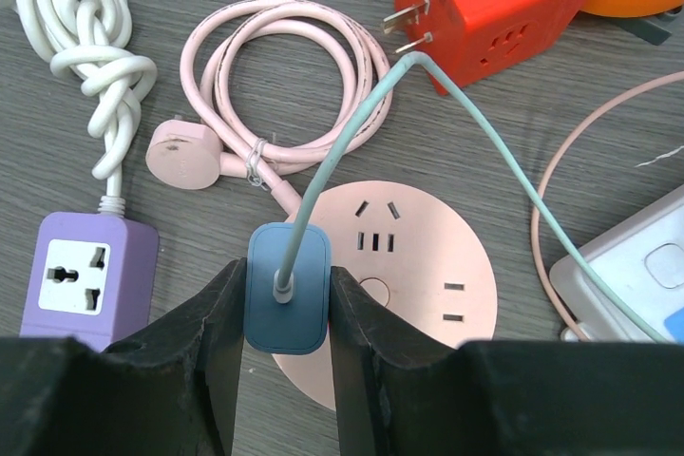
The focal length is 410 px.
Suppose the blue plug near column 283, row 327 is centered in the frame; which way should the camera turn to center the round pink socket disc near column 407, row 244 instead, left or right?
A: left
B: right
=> B
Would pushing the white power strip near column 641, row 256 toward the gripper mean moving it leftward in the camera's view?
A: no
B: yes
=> B
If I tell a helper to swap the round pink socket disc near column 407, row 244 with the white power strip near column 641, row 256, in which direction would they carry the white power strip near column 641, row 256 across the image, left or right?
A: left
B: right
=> A
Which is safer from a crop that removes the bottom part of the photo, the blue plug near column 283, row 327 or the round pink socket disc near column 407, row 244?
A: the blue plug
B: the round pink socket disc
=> B
